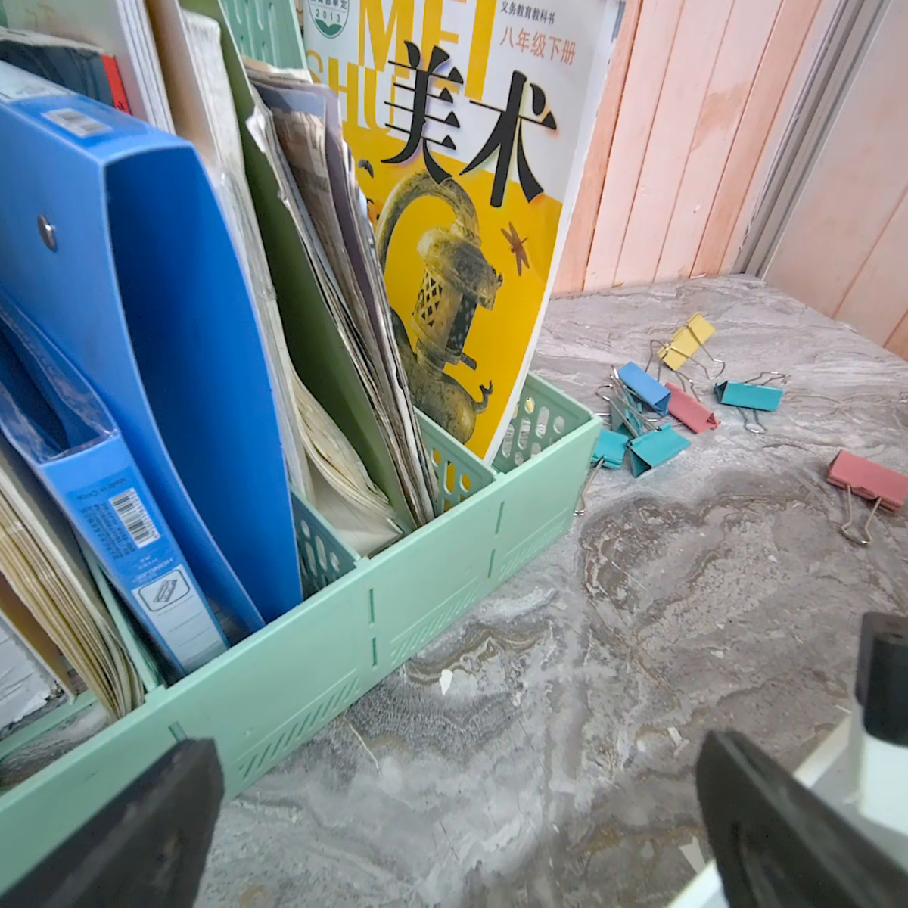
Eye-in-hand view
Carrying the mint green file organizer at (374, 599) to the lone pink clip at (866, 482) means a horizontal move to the right in the frame.
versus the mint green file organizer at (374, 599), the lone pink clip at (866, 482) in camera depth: farther
